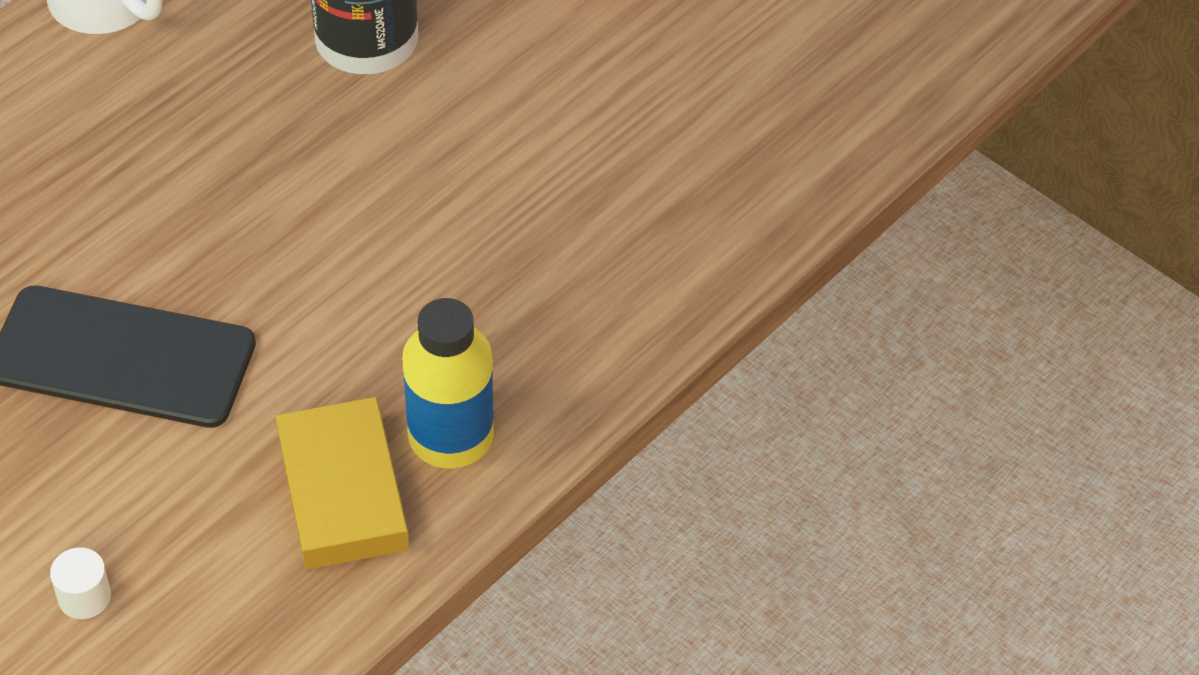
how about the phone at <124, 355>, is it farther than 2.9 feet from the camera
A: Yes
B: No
A
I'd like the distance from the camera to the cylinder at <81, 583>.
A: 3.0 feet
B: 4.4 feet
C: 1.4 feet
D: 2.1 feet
B
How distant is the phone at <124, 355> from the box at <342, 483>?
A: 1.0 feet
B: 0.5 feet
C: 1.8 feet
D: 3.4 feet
B
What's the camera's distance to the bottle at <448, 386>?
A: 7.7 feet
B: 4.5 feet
B
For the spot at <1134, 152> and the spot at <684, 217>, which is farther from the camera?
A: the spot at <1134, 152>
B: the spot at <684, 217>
A
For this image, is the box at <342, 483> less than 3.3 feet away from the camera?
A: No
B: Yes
A
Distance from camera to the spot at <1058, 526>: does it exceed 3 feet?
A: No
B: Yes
B
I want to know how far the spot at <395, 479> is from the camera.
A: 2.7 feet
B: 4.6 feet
B
